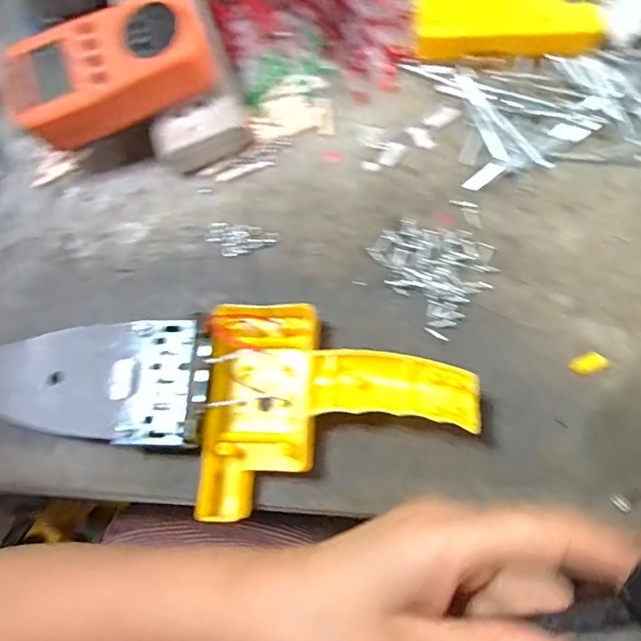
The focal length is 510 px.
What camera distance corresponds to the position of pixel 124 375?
1.031 ft

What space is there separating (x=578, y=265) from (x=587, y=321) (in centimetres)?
4.0

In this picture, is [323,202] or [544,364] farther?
[323,202]

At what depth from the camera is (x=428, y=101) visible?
38.7 centimetres

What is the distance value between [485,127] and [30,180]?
0.328 meters

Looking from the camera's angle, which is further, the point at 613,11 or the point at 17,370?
the point at 613,11

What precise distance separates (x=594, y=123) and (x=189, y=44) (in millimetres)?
284

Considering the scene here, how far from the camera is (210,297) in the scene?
13.91 inches

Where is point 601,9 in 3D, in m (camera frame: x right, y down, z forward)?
(0.202, -0.223, 0.371)

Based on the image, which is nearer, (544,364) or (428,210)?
(544,364)

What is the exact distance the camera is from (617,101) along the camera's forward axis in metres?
0.372

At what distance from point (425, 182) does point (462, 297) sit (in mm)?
91

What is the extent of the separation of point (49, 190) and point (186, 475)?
0.226 metres

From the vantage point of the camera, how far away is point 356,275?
351 millimetres

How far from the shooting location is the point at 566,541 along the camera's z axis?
157 millimetres

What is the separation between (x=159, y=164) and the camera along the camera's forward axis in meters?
0.381

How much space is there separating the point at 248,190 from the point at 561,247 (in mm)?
221

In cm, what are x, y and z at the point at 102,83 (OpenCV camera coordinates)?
(-13.6, -14.8, 34.0)

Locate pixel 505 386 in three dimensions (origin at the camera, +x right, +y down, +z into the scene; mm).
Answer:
(117, 42, 317)

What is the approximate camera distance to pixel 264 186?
377mm

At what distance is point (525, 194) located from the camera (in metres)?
0.359
